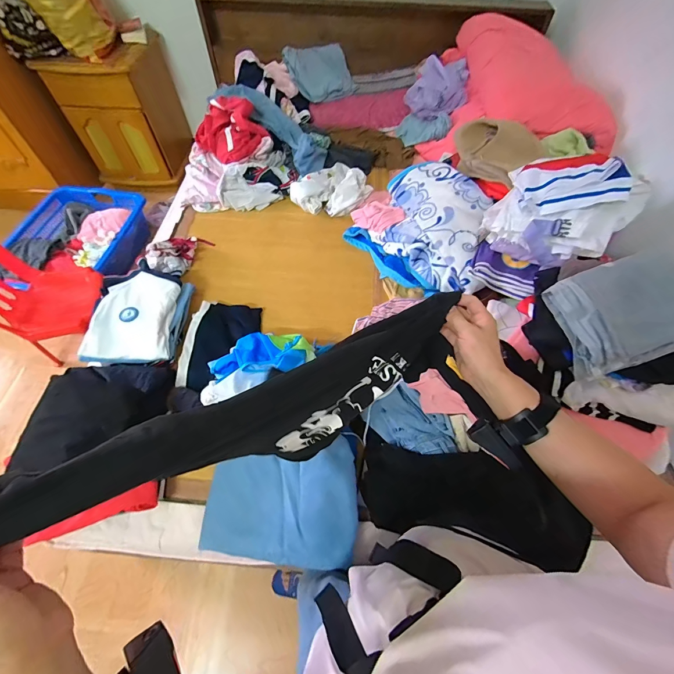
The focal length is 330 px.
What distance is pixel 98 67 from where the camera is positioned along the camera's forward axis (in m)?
1.47

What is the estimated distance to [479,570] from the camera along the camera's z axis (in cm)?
34.8

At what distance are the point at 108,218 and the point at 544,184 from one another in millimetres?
1888

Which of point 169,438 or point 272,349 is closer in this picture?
point 169,438

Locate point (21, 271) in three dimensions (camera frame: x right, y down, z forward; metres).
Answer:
(-1.247, -0.259, 1.300)

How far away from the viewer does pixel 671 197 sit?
100.6 centimetres

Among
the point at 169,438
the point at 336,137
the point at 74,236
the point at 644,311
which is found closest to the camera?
the point at 169,438

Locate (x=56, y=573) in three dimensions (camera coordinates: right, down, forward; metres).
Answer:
(-0.888, 0.750, 1.041)

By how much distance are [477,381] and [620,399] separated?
0.46 metres

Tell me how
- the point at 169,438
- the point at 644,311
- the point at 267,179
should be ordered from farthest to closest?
1. the point at 267,179
2. the point at 644,311
3. the point at 169,438

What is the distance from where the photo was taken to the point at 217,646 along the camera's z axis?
102.9 centimetres

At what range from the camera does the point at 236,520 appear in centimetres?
69.4

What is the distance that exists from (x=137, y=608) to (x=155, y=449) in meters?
1.20

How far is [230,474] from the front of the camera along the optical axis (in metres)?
0.74

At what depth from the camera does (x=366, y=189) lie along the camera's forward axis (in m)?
1.26

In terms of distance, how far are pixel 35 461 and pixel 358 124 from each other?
1639mm

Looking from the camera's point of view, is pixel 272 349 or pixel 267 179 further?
pixel 267 179

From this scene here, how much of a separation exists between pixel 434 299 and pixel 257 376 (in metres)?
0.48

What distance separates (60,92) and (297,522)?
7.252 feet

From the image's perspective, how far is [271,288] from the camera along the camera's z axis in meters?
1.04

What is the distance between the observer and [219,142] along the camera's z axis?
48.28 inches

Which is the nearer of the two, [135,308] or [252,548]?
[252,548]

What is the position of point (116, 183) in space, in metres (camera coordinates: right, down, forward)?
(-1.348, -0.936, 2.009)
